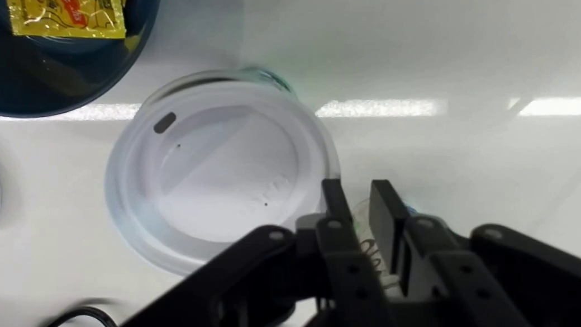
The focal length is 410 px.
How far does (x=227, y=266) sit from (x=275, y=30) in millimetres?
200

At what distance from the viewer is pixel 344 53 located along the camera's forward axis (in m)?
0.272

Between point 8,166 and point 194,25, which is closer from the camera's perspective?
point 194,25

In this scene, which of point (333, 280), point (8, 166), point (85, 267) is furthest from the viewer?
point (85, 267)

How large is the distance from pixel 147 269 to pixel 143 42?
0.212m

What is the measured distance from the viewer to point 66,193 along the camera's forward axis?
0.329 meters

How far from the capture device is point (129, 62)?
217mm

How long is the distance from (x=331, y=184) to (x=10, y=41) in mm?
248

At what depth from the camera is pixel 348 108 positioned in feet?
0.938

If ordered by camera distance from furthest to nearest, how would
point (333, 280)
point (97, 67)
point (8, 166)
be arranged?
point (8, 166), point (97, 67), point (333, 280)

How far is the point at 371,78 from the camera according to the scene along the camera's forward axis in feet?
0.909

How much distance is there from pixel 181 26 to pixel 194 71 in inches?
1.21

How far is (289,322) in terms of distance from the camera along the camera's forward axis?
362mm

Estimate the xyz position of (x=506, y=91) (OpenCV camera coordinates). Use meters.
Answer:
(0.144, -0.048, 0.274)

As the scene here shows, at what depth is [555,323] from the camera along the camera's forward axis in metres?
0.105

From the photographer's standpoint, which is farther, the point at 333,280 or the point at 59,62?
the point at 59,62

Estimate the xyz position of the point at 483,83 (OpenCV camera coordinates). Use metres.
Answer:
(0.128, -0.054, 0.273)

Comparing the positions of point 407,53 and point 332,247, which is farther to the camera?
point 407,53

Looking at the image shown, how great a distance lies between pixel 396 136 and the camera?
11.47 inches

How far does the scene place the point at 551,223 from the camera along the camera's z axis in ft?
1.009

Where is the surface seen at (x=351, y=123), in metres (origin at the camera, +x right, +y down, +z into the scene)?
(0.043, -0.028, 0.290)

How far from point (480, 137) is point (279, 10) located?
16.3cm

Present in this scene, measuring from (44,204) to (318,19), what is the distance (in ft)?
0.863
